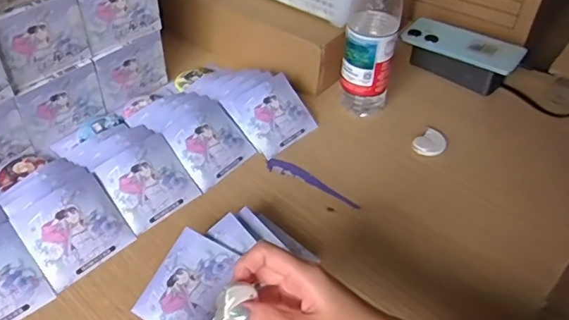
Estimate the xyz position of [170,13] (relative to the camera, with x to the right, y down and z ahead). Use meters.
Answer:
(-0.185, -0.239, 0.816)

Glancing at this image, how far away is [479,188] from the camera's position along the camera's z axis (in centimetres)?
60.8

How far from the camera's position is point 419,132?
0.675 metres

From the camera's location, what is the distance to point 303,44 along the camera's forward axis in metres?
0.701

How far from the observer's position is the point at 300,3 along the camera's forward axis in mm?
721

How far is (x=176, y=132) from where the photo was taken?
23.34 inches

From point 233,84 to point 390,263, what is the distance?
305 mm

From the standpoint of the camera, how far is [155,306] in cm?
47.2

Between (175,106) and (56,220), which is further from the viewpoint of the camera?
(175,106)

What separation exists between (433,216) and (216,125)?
0.270 meters

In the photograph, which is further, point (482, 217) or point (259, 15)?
point (259, 15)

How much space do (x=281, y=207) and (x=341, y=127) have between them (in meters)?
0.162

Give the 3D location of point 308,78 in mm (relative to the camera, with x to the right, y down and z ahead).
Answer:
(33, -116, 725)

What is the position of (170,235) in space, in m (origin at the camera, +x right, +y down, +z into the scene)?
(-0.122, 0.080, 0.542)

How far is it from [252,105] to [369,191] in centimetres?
17.5

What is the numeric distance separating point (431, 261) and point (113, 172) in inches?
13.57

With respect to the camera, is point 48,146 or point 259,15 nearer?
point 48,146

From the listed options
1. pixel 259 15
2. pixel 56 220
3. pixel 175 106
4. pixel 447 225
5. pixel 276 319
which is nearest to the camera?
pixel 276 319

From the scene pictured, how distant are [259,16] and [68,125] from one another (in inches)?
12.22

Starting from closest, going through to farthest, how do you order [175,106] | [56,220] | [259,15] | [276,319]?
[276,319]
[56,220]
[175,106]
[259,15]

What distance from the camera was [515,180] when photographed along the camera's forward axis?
623 millimetres

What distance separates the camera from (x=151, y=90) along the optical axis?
2.347 ft

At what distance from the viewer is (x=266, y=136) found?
0.634 meters
